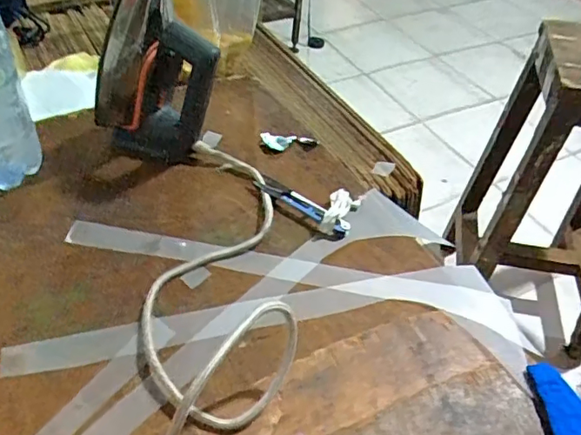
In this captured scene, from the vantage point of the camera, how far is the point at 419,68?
7.844ft

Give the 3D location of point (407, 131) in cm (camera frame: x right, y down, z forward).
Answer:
(44.7, -32.7, 209.0)

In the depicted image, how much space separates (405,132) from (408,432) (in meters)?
1.774

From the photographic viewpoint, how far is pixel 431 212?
184.2cm

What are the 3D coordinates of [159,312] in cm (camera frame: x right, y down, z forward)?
(-11.7, 8.5, 48.8)

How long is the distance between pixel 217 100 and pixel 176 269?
0.263m

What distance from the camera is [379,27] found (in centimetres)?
266.1

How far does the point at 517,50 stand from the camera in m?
2.643

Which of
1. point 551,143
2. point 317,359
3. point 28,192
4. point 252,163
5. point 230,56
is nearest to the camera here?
point 317,359

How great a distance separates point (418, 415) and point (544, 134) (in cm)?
78.2

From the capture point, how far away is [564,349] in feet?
4.660

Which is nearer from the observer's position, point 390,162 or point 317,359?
point 317,359

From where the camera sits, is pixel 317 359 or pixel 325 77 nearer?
pixel 317 359

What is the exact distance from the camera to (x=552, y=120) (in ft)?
3.311

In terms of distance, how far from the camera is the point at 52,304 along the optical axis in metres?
0.483

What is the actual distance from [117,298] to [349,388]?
8.66 inches

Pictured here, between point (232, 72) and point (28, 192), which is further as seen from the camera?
point (232, 72)

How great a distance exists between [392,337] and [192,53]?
13.63 inches

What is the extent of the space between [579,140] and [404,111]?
0.656m

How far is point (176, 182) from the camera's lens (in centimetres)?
60.8

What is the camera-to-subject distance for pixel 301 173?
0.634 m

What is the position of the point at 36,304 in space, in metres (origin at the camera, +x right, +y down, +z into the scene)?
(-0.223, 0.076, 0.481)

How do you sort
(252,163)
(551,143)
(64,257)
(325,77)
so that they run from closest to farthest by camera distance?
(64,257)
(252,163)
(551,143)
(325,77)
